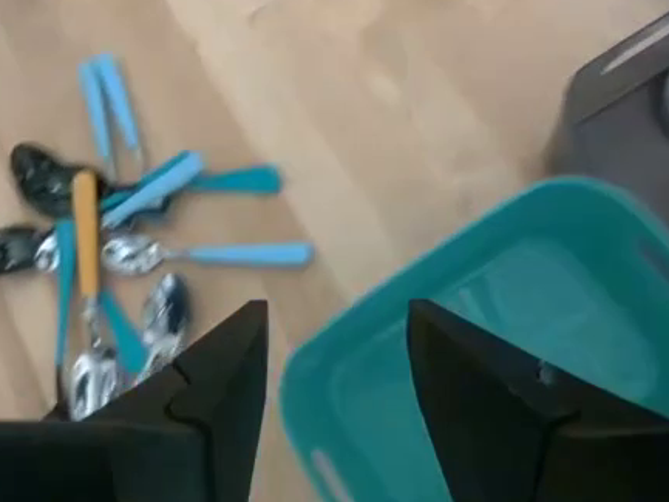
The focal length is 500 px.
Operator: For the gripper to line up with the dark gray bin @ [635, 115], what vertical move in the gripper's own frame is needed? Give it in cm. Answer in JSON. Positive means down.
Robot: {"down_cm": -1.6}
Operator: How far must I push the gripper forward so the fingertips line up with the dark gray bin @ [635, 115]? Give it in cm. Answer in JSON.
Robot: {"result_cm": 22.5}
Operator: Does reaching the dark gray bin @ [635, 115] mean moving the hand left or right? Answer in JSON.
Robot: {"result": "right"}
